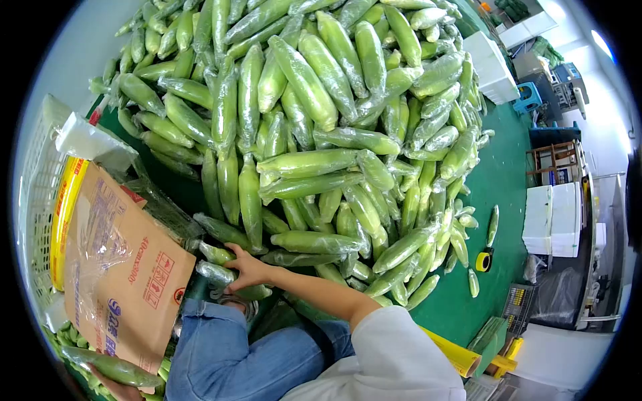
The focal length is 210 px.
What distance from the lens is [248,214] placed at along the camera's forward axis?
0.49m

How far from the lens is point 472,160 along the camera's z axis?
0.64 m

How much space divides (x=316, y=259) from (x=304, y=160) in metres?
0.28

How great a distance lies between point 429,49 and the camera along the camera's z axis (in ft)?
1.43

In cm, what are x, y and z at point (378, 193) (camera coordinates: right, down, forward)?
(14.6, -2.1, 59.0)

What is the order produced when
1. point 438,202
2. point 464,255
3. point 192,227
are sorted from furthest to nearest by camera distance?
point 464,255 > point 438,202 > point 192,227

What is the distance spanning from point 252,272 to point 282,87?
1.354ft

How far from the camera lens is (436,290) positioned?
870 mm

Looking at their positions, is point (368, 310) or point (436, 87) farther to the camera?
point (436, 87)

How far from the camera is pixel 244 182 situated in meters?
0.49

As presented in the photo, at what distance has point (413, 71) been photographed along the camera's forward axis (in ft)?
1.28

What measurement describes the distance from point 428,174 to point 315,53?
0.51m

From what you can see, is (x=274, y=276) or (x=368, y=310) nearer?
(x=368, y=310)

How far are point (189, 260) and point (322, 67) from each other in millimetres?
432

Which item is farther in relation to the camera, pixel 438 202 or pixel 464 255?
pixel 464 255

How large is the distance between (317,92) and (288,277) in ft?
1.21

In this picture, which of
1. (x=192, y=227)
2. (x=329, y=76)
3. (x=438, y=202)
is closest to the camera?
(x=329, y=76)

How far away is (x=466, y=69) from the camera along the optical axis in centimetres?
51.1

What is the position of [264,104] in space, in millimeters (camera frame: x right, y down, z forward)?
(-140, -210, 403)

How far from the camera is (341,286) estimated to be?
339mm

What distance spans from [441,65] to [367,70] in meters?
0.23

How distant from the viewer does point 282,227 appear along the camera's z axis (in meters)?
0.57

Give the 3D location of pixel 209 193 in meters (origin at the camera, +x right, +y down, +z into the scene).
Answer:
(-0.313, -0.018, 0.482)
